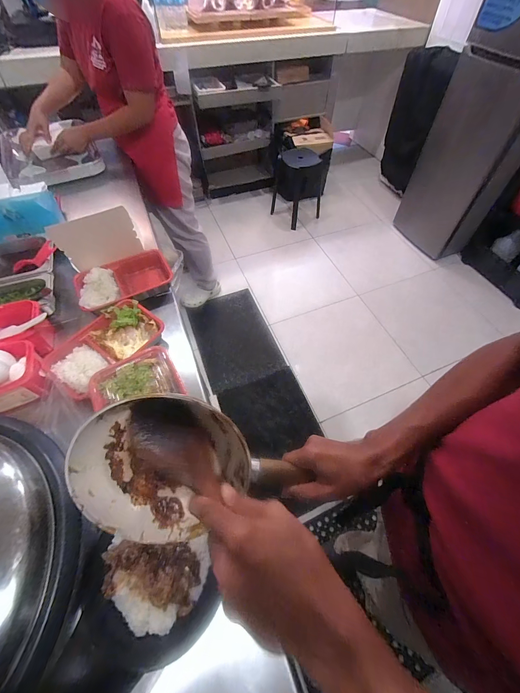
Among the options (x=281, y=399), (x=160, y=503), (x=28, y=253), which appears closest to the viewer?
(x=160, y=503)

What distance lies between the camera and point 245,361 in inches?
57.64

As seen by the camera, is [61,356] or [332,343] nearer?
[61,356]

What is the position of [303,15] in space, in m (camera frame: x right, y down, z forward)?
(0.246, -1.876, 1.452)

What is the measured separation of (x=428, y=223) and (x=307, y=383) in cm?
130.9

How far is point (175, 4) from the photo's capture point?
1352 millimetres

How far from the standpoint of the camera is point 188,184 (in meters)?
1.22

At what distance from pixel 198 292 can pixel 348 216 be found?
1.16m

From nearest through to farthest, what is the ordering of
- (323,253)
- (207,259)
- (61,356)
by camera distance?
(61,356) → (207,259) → (323,253)

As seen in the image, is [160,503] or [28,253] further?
[28,253]

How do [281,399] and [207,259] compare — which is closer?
[281,399]

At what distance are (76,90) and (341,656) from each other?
5.267ft

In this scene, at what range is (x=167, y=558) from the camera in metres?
0.41

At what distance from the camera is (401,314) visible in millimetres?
1573

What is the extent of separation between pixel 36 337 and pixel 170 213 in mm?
873

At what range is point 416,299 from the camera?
161.5 centimetres

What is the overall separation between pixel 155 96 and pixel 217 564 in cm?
128.7

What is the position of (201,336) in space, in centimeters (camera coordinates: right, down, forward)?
(-30.1, -6.9, 152.8)

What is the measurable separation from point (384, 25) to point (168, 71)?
123.9cm

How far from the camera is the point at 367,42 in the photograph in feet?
4.78

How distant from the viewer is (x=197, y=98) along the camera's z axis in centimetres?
151.8

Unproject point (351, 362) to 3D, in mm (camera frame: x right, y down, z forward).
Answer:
(471, 66, 1448)

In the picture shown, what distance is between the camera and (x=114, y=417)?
0.36 meters
